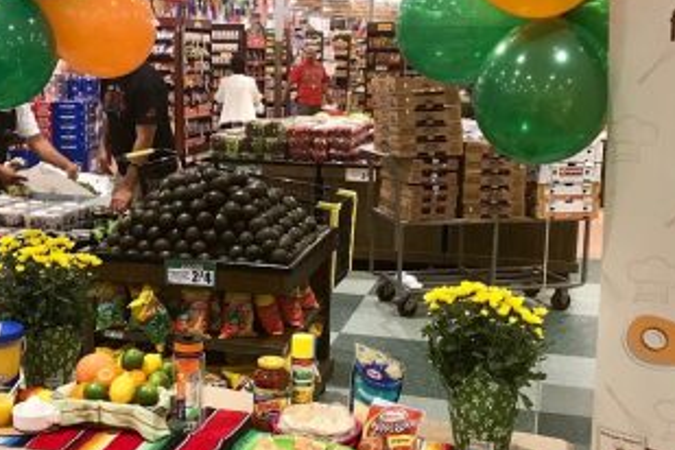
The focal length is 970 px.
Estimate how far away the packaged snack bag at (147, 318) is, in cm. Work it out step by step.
Edges: (129, 304), (166, 343)
True size ≈ 23.8 cm
Size in the image = √((166 − 129)² + (343 − 304)²) = 54 px
Distance = focal length × true size ÷ size in the image = 970 × 23.8 ÷ 54 = 427.5 cm
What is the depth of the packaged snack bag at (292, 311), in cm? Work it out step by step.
Edges: (287, 294), (296, 330)
True size ≈ 17.0 cm
Size in the image = √((296 − 287)² + (330 − 294)²) = 37 px
Distance = focal length × true size ÷ size in the image = 970 × 17.0 ÷ 37 = 445.7 cm
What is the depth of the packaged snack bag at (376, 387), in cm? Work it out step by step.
Edges: (363, 344), (363, 421)
True size ≈ 22.6 cm
Size in the image = 421 − 344 = 77 px
Distance = focal length × true size ÷ size in the image = 970 × 22.6 ÷ 77 = 284.7 cm
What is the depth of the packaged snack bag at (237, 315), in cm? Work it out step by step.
Edges: (236, 292), (236, 338)
True size ≈ 20.6 cm
Size in the image = 338 − 292 = 46 px
Distance = focal length × true size ÷ size in the image = 970 × 20.6 ÷ 46 = 434.4 cm
